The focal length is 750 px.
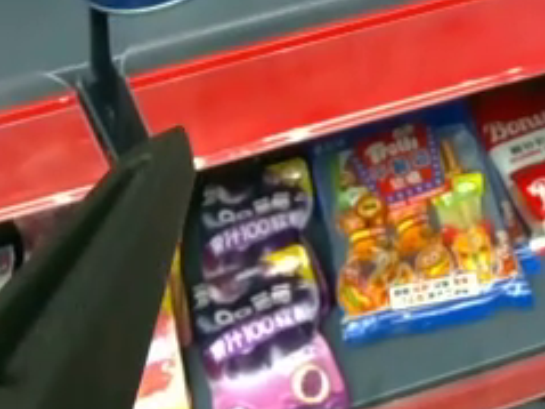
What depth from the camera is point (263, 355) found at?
634mm

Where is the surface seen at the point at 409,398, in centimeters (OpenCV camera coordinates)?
(11.3, 15.9, 60.4)

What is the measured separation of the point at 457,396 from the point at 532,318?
0.298ft

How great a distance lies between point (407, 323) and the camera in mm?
613

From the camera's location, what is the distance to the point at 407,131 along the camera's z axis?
0.704m

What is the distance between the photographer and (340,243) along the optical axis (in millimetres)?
658

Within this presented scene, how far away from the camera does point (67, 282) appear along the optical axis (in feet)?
0.315

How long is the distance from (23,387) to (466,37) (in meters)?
0.234

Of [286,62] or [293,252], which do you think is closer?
[286,62]

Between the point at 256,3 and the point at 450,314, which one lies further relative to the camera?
the point at 450,314

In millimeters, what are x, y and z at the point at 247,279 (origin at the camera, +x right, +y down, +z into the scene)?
(-19, 67, 680)

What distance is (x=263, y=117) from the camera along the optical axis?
0.956ft

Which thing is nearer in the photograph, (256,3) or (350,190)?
(256,3)

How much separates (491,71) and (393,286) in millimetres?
362

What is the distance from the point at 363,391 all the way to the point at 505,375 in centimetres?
11.8

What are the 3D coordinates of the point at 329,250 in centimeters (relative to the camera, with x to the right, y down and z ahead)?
(5.3, 4.1, 67.3)

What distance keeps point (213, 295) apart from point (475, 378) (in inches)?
9.48

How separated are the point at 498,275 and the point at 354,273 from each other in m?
0.123

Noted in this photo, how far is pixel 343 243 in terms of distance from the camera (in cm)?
65.7

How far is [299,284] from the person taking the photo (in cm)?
66.4

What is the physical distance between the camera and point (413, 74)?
285 mm
